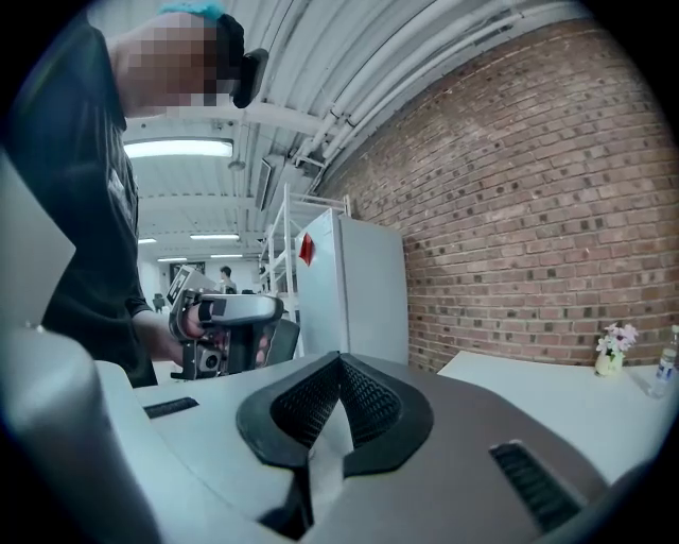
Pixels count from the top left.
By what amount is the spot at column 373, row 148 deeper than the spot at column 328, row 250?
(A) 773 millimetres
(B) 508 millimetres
(B)
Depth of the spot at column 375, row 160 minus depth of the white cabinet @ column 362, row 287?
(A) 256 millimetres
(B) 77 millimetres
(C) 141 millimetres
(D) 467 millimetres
(D)
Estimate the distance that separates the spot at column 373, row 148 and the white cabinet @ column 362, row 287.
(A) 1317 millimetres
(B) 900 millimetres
(A)
